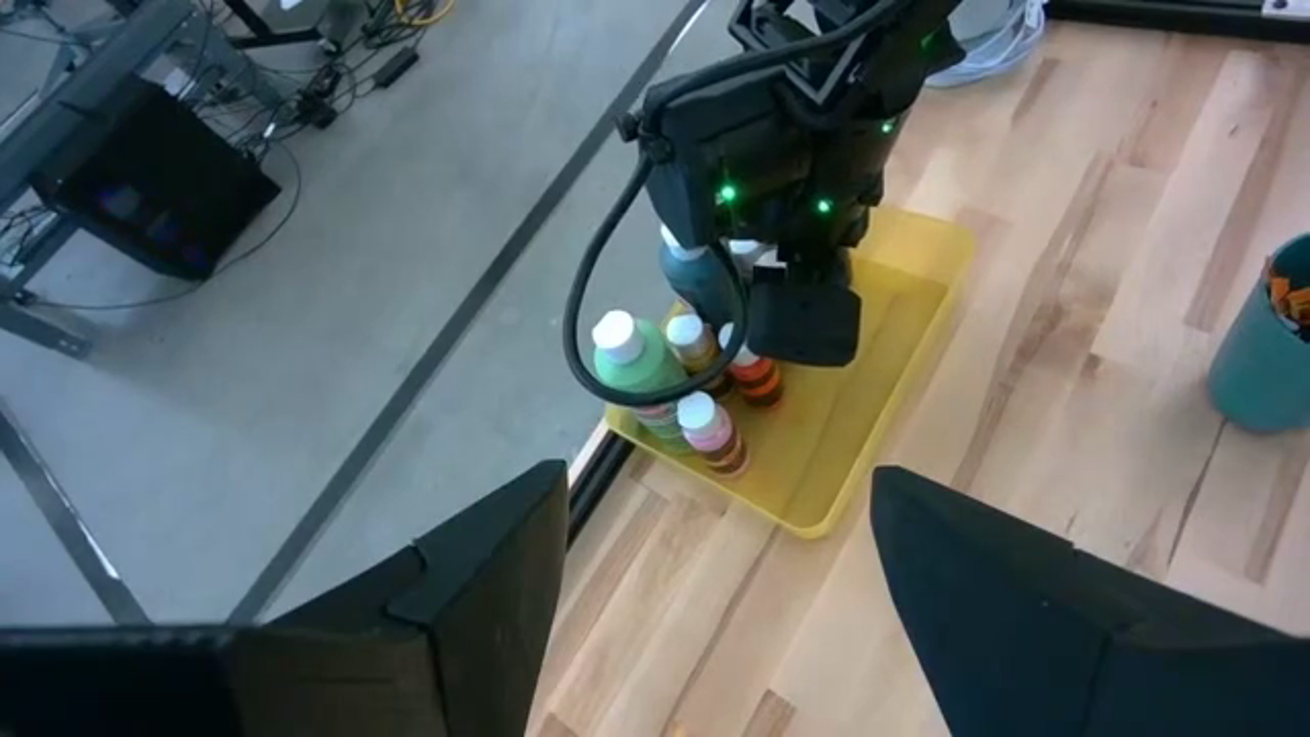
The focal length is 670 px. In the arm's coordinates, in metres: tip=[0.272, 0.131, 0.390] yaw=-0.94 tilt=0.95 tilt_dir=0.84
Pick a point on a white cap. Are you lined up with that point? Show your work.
White cap: at (617, 336)
Where the gripper would land if it went straight down: (850, 720)
Gap right in the image ≈ -0.102 m
Gap up in the image ≈ 0.197 m
Image right, in the arm's axes = (cos(yaw), sin(yaw)) = (cos(-0.94), sin(-0.94)) = (0.590, -0.808)
Image up, in the arm's axes = (-sin(yaw), cos(yaw)) = (0.808, 0.590)
Move = gap right × image right + gap up × image up = -0.102 × (0.590, -0.808) + 0.197 × (0.808, 0.590) = (0.099, 0.199) m
Goal = tip + move = (0.272, 0.131) + (0.099, 0.199) = (0.371, 0.330) m
Length of the move = √(0.099² + 0.199²) = 0.222 m
Lined up (within 0.02 m)? 0.222 ≥ 0.02, so no
